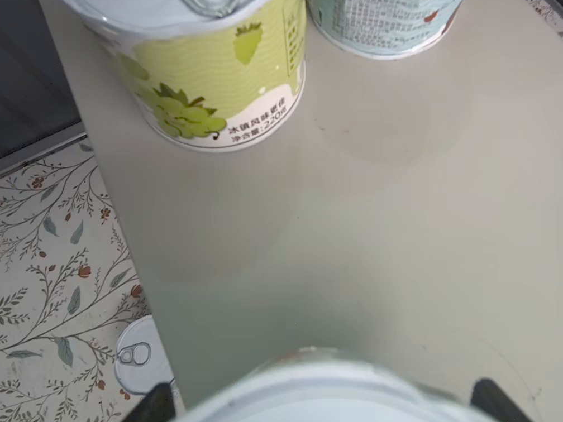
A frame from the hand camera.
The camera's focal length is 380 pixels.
Comparing the green-label can near 192,27 with the spot at 175,209, the object at greater depth is the spot at 175,209.
From the viewpoint of this photo, the spot at 293,128 is 15.9 centimetres away.
The camera sees the spot at 272,245 at a depth of 14.4 centimetres.
Comparing how far the spot at 311,265 and the spot at 450,23 are from the camera, the nearer is the spot at 311,265.
The distance from the camera to the spot at 426,48 is 16.5 centimetres.
